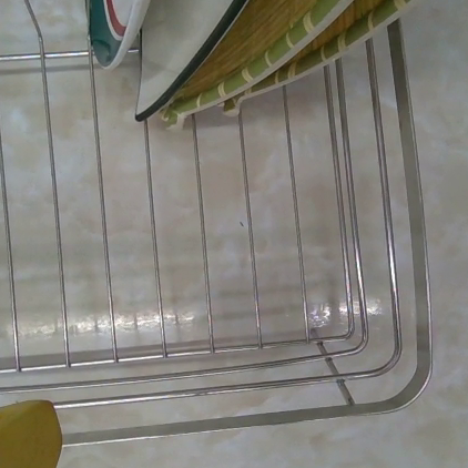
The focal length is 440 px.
(1) Give the straight-line distance between the plate seen at (107,14) and the tool tip. Measure in cm. Number only.
Solution: 25.5
(2) In 3D, how far are the fingertips from the dish rack seen at (242,322), in cm? Number only.
Solution: 20.5
